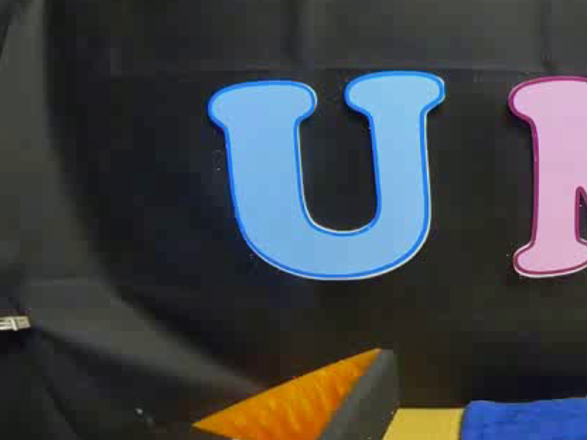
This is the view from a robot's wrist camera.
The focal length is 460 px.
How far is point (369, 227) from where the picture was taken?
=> It's about 57.7cm away.
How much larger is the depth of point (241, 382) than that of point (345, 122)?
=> Looks like 19.2cm.
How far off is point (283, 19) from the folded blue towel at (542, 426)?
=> approx 77.0cm
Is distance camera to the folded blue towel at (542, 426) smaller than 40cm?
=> no
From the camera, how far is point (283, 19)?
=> The depth is 58.0cm.
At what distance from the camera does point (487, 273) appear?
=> About 55.3cm.
